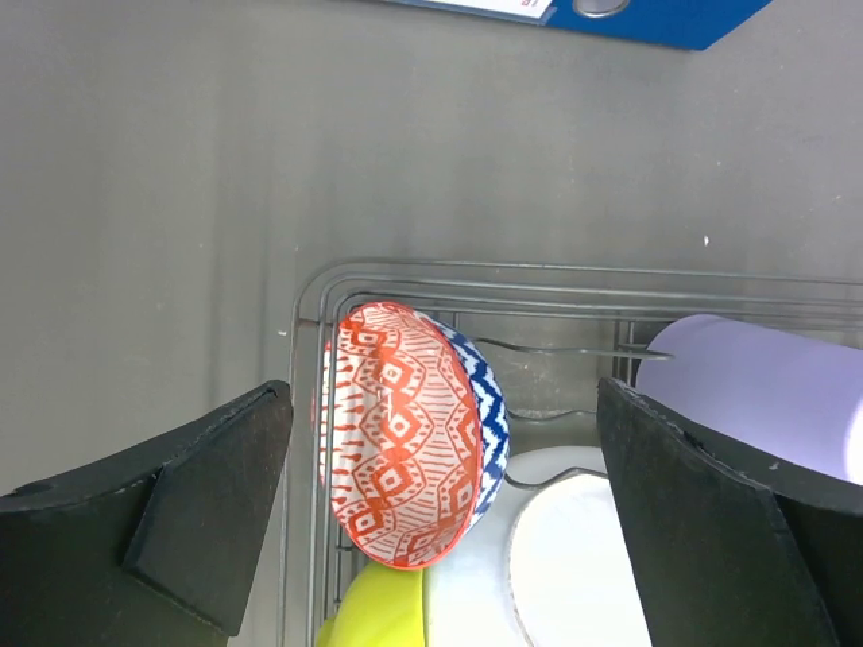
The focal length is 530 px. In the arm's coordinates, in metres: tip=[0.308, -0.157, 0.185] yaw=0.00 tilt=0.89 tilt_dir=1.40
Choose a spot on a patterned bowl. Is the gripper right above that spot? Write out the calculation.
Patterned bowl: pixel (406, 432)
Where the gripper would land: (407, 370)
Offset right in the picture ≈ 0.000 m
Offset up in the picture ≈ -0.026 m
Picture right, in the arm's axes = (cos(yaw), sin(yaw)) = (cos(0.00), sin(0.00)) = (1.000, 0.000)
Picture up, in the arm's axes = (-sin(yaw), cos(yaw)) = (0.000, 1.000)
Move = offset right × picture right + offset up × picture up = 0.000 × (1.000, 0.000) + (-0.026) × (0.000, 1.000) = (0.000, -0.026) m
Goal = tip + move = (0.308, -0.157) + (0.000, -0.026) = (0.308, -0.183) m
Distance to move = √(0.000² + (-0.026)²) = 0.026 m
Lined up (within 0.02 m)? 0.026 ≥ 0.02, so no
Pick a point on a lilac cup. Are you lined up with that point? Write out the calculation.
Lilac cup: pixel (762, 391)
Where the gripper would land: (407, 370)
Offset right in the picture ≈ 0.155 m
Offset up in the picture ≈ -0.011 m
Picture right, in the arm's axes = (cos(yaw), sin(yaw)) = (cos(0.00), sin(0.00)) = (1.000, 0.000)
Picture up, in the arm's axes = (-sin(yaw), cos(yaw)) = (0.000, 1.000)
Move = offset right × picture right + offset up × picture up = 0.155 × (1.000, 0.000) + (-0.011) × (0.000, 1.000) = (0.155, -0.011) m
Goal = tip + move = (0.308, -0.157) + (0.155, -0.011) = (0.463, -0.168) m
Distance to move = √(0.155² + (-0.011)²) = 0.155 m
Lined up (within 0.02 m)? 0.155 ≥ 0.02, so no
